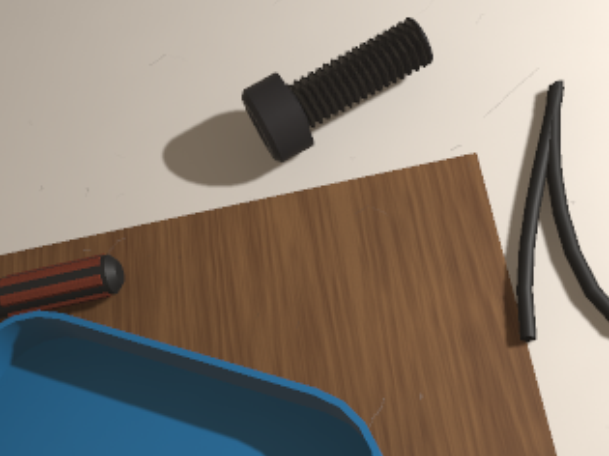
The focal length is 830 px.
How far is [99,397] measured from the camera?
0.953 feet

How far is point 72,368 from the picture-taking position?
0.297 metres

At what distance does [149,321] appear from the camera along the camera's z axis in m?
0.303

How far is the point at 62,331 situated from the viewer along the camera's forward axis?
297 millimetres

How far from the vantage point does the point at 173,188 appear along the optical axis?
32.8 cm

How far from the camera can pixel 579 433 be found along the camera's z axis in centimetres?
25.9

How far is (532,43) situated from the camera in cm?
32.7

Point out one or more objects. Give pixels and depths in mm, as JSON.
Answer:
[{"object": "bolt", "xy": [333, 87], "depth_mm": 307}, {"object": "screwdriver", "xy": [31, 290], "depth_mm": 301}]

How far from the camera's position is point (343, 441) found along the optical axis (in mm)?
268
